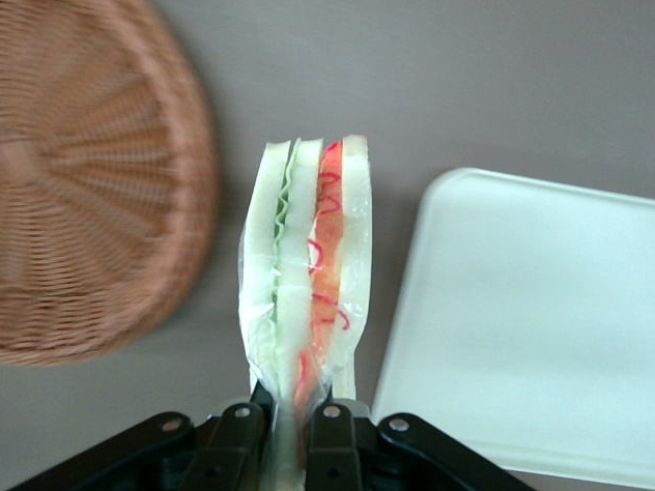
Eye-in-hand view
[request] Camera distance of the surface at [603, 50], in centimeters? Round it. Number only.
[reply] 28
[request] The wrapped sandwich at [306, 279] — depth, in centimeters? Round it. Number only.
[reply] 15
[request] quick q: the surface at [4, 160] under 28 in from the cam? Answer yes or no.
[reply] Yes
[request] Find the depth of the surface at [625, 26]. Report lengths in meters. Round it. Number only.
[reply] 0.28
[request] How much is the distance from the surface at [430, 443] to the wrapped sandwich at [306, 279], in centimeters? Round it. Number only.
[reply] 7
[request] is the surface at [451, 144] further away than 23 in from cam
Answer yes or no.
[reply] No
